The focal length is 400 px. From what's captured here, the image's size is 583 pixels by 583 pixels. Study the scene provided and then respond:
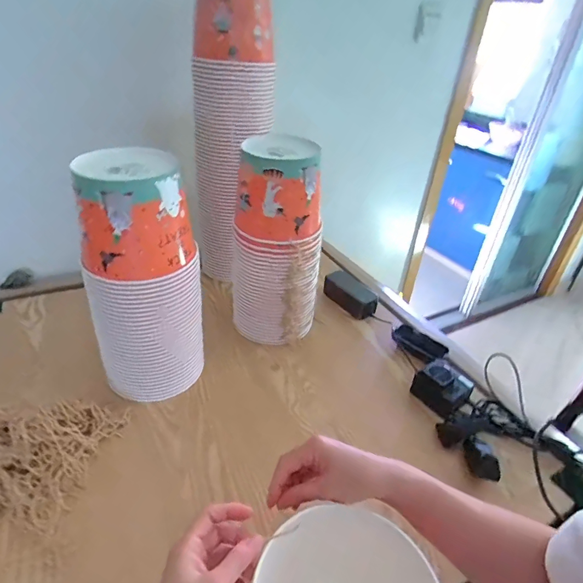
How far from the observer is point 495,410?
663 mm

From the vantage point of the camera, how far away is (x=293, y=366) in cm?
76.0

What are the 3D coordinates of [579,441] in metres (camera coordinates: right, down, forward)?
(0.844, 0.441, 1.180)

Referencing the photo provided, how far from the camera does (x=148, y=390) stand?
2.107 ft

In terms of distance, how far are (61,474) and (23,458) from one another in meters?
0.052

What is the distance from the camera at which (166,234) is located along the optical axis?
20.78 inches

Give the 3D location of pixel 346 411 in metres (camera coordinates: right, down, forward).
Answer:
(0.095, 0.208, 0.697)

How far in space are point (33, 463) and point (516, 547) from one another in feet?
1.876

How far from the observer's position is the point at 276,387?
2.342 feet

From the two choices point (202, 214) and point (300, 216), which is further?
point (202, 214)

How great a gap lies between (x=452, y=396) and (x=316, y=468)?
36.0 centimetres

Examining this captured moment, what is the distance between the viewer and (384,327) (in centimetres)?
82.9

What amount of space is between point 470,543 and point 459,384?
321 millimetres

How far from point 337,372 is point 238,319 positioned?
8.59 inches

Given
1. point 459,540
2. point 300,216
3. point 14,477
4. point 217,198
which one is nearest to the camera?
point 459,540

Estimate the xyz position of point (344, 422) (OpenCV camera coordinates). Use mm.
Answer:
(91, 222, 682)

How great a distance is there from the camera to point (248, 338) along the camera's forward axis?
81.0 centimetres

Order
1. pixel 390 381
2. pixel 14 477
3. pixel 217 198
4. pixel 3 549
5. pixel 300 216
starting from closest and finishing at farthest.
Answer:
pixel 3 549 < pixel 14 477 < pixel 300 216 < pixel 390 381 < pixel 217 198

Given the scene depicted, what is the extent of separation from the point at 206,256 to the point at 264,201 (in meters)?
0.380

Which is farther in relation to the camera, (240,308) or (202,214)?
(202,214)

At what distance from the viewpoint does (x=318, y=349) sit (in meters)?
0.787

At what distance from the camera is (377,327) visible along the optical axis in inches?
32.87

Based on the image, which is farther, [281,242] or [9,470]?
[281,242]
